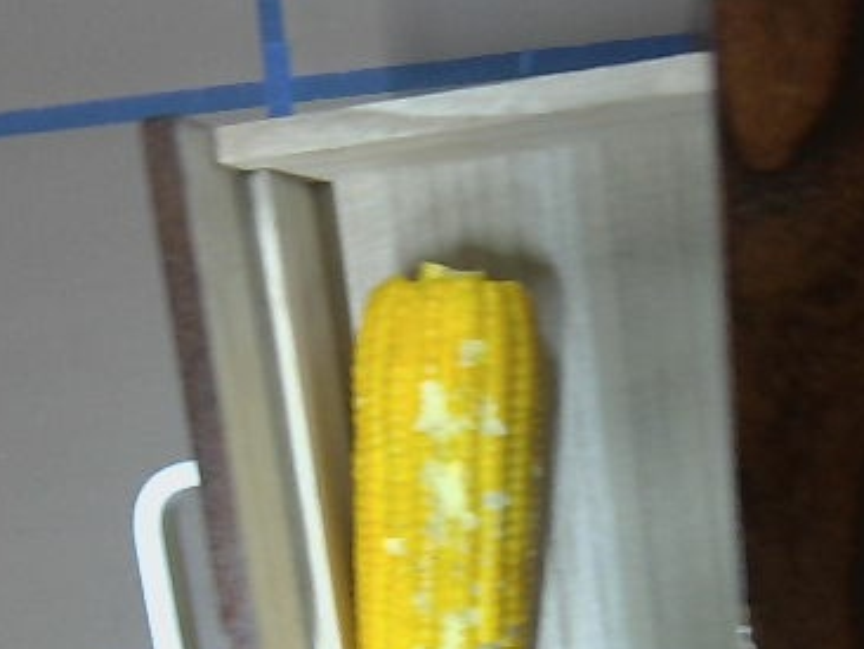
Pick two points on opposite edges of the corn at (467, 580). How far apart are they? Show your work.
True size ~ 5.2 cm
Edges: (357, 580), (534, 580)
Size in the image = 534 - 357 = 177 px
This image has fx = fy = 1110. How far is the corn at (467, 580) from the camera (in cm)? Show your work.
Distance = focal length * true size / size in the image = 1110 * 5.2 / 177 = 32.6 cm
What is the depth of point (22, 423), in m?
0.475
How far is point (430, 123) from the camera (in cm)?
29.1
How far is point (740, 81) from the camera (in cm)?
23.1
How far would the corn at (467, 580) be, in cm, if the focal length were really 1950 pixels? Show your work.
Distance = focal length * true size / size in the image = 1950 * 5.2 / 177 = 57.3 cm
